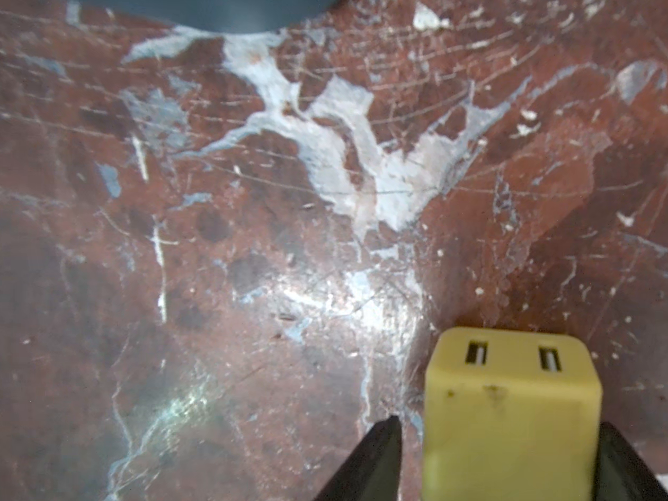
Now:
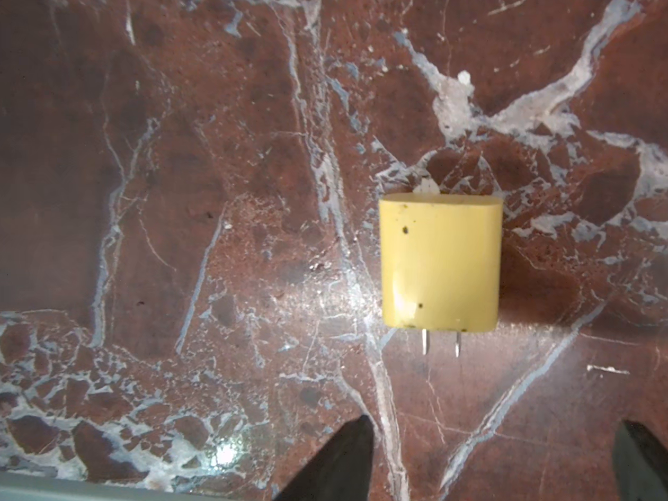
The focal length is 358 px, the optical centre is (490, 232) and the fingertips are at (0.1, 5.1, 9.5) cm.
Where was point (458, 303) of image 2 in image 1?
out of view
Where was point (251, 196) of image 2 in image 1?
[287, 500]
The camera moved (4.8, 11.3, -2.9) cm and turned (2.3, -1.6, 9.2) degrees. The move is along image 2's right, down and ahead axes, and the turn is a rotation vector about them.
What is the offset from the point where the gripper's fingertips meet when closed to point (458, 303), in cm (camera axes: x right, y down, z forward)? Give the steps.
Match in image 1: out of view, so can't triangulate
Depth: about 12.3 cm
Right of the camera = (x - centre x) * depth / focal length = (458 - 490) * 12.3 / 358 = -1.1 cm
Down from the camera = (y - centre y) * depth / focal length = (303 - 232) * 12.3 / 358 = 2.4 cm
From the fingertips = (right, down, depth) - fingertips = (-1.1, 2.4, 12.3) - (0.1, 5.1, 9.5) = (-1.2, -2.7, 2.8) cm
Between the fingers? no
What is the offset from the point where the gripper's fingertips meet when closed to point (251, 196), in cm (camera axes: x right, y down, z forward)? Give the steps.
Match in image 1: (287, 500)
Lens distortion: small
Without the rotation = (287, 500) rotated by (-2.3, 1.6, -9.2) degrees = (341, 548)
Parallax in y = 548 - 196 = 352 px
Pixels from centre = 548 - 232 = 316 px
Depth = (focal length * move down - pixels from centre * move ahead) / parallax = (358 * 11.3 - 316 * (-2.9)) / 352 = (4045.4 - (-916.4)) / 352 = 4961.8 / 352 = 14.1 cm
Right of the camera = (x - centre x) * depth / focal length = (251 - 490) * 14.1 / 358 = -9.4 cm
Down from the camera = (y - centre y) * depth / focal length = (196 - 232) * 14.1 / 358 = -1.4 cm
From the fingertips = (right, down, depth) - fingertips = (-9.4, -1.4, 14.1) - (0.1, 5.1, 9.5) = (-9.5, -6.5, 4.6) cm
Between the fingers? no
